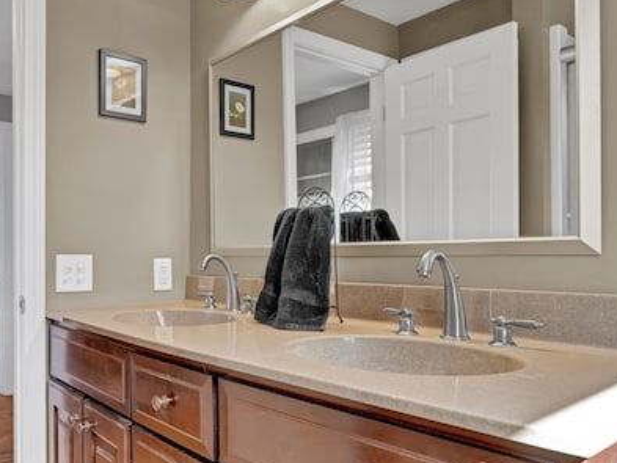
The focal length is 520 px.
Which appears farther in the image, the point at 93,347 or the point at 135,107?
the point at 135,107

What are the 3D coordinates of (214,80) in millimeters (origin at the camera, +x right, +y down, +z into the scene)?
(-365, -574, 1968)

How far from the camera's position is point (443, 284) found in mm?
1219

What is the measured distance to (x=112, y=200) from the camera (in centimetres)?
182

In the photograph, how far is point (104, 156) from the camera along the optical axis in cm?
181

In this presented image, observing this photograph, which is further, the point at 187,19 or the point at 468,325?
the point at 187,19

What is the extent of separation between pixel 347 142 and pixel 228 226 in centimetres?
61

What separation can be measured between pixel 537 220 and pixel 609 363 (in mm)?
344

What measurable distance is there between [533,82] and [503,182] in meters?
0.21

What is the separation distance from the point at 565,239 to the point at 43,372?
1523 mm

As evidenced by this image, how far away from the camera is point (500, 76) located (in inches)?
48.1

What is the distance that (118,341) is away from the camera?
47.7 inches

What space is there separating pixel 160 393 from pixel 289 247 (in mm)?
499

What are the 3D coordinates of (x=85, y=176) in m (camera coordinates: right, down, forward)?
(-0.79, -0.20, 1.75)

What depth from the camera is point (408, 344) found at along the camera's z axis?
1118 mm

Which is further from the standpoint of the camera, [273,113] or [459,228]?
[273,113]

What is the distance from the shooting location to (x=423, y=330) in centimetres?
123

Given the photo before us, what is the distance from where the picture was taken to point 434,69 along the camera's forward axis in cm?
134

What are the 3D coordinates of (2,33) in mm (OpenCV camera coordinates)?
(-1758, -1139, 2807)

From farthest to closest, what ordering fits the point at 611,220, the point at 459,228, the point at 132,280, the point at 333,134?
the point at 132,280, the point at 333,134, the point at 459,228, the point at 611,220

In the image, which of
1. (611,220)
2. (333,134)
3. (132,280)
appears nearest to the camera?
(611,220)

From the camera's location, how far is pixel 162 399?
1034mm

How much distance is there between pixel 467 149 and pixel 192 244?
117cm
